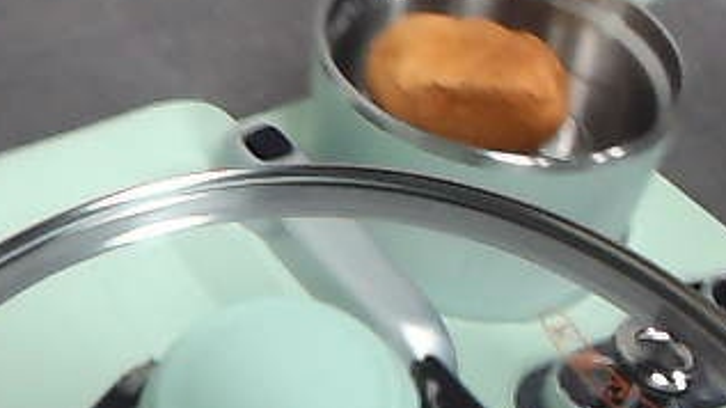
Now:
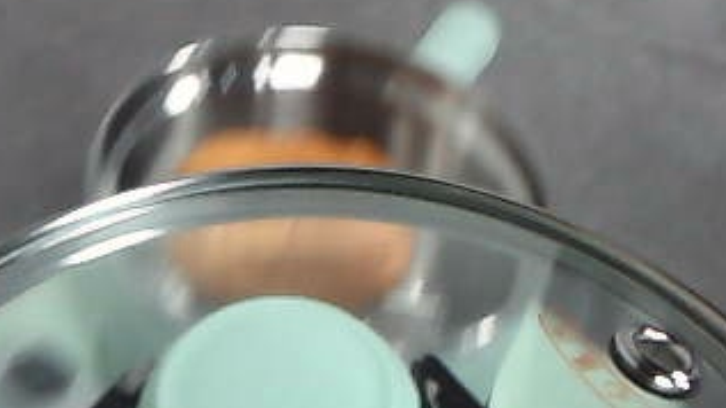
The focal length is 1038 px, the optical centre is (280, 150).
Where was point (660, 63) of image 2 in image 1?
out of view
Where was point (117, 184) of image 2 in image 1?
[337, 34]
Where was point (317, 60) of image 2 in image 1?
out of view
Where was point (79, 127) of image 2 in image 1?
[301, 38]
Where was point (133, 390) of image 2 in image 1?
on the gripper
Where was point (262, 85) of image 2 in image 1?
out of view
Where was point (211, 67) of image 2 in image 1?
out of view
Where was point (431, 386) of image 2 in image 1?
on the gripper
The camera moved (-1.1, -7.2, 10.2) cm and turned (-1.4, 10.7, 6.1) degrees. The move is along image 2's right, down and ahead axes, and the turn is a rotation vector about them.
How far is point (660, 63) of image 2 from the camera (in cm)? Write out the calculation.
In image 1: out of view, so can't triangulate
Depth by eye ~ 67.9 cm
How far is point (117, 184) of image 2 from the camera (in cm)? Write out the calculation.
In image 1: (337, 34)
Lens distortion: small
Without the rotation = (337, 34) rotated by (1.4, -10.7, -6.1) degrees = (128, 12)
Parallax in y = 12 - 184 = -172 px
Pixels from centre = 12 - 150 = -138 px
Depth = (focal length * move down - pixels from centre * move ahead) / parallax = (1038 * (-7.2) - (-138) * 10.2) / (-172) = (-7473.6 - (-1407.6)) / (-172) = -6066 / (-172) = 35.3 cm
